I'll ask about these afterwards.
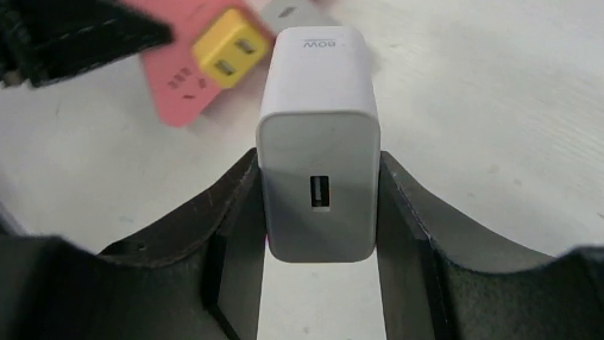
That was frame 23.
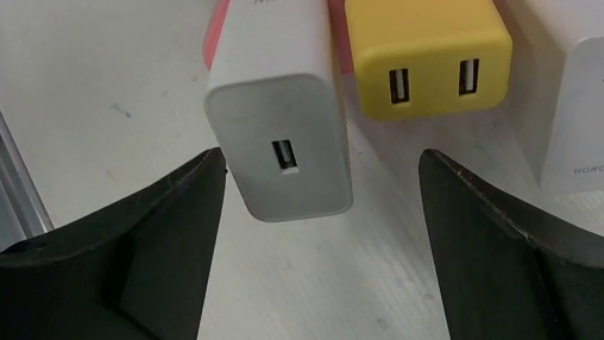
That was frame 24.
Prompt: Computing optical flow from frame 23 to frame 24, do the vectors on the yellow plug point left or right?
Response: right

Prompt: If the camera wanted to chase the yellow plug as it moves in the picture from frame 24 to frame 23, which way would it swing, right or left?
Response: left

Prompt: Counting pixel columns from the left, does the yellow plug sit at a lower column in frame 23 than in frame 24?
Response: yes

